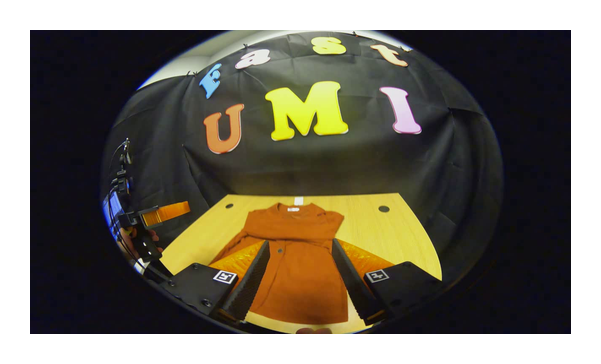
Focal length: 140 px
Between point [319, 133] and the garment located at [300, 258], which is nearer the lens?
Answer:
the garment located at [300, 258]
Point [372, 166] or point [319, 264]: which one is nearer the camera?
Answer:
point [319, 264]
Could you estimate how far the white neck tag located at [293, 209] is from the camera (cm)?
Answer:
about 64.9 cm
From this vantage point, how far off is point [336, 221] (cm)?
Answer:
about 52.1 cm
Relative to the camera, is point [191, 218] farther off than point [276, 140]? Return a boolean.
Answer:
true
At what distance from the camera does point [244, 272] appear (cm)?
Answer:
about 7.8 cm
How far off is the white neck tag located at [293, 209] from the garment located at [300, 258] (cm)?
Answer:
about 30.4 cm
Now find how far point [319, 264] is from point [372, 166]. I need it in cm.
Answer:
about 55.3 cm
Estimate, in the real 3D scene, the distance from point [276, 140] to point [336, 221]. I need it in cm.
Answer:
about 51.4 cm
